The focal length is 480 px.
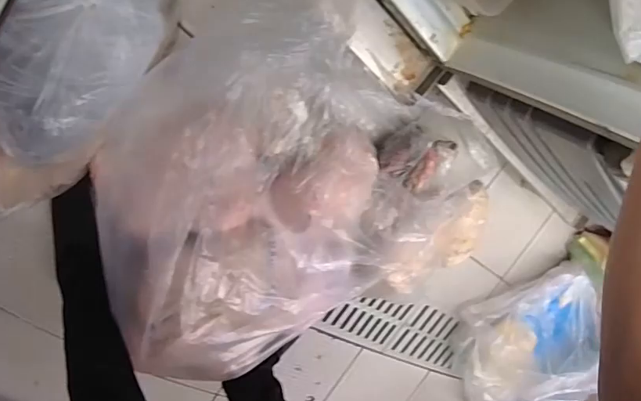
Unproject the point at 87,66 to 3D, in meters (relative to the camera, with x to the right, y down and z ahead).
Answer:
(-0.306, -0.153, 0.542)

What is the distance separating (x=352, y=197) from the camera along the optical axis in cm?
83.3

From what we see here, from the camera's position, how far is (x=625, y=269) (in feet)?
0.71

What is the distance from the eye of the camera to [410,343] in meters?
1.31

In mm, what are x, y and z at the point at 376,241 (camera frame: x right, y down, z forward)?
(105, 76, 903)

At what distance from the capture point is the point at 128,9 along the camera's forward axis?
0.53 meters

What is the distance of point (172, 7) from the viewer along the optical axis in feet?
2.03

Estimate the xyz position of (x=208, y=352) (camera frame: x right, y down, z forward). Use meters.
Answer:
(-0.195, 0.238, 0.745)

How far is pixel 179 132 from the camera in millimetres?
547

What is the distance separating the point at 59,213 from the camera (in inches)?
27.74

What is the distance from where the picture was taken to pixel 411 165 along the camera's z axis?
0.89 metres

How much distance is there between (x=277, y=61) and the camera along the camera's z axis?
1.759ft
